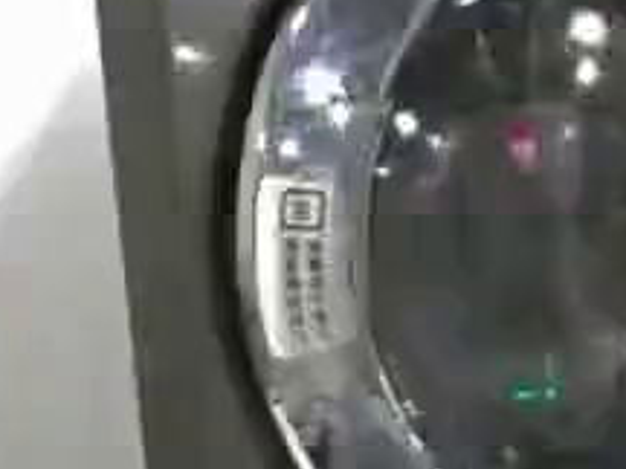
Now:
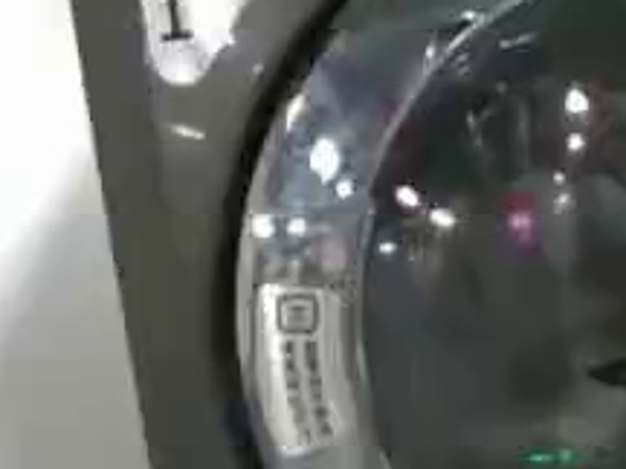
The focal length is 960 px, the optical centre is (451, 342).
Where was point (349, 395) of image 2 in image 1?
[348, 305]
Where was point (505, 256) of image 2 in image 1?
[507, 184]
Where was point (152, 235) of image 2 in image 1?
[152, 119]
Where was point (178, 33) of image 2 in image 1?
out of view
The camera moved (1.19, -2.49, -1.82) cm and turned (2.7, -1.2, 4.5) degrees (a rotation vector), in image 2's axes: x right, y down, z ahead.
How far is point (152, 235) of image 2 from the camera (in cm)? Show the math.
Same point in image 1: (152, 119)
Lens distortion: small
Without the rotation = (152, 119) rotated by (-2.7, 1.2, -4.5) degrees = (162, 190)
Parallax in y = 190 - 235 = -45 px
Pixels from centre = 190 - 342 = -152 px
Depth = (focal length * move down - pixels from centre * move ahead) / parallax = (960 * (-2.49) - (-152) * (-1.82)) / (-45) = (-2390.4 - 276.64) / (-45) = -2667.04 / (-45) = 59.3 cm
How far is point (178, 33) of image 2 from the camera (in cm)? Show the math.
Same point in image 1: out of view, so can't triangulate
Estimated depth: about 57.6 cm
